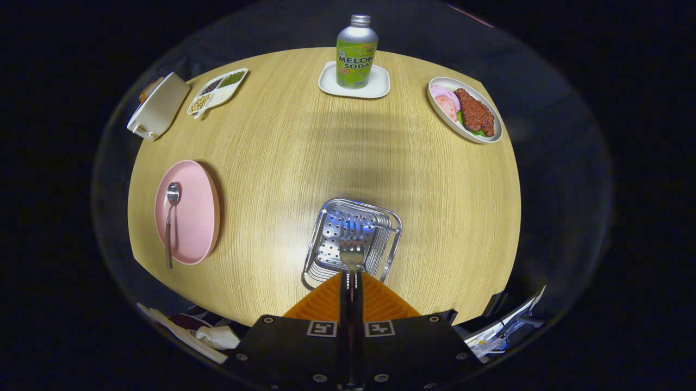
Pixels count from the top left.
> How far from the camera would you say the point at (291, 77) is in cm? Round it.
Maybe 27 centimetres.
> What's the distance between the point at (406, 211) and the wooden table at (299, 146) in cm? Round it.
Straight line: 20 centimetres.
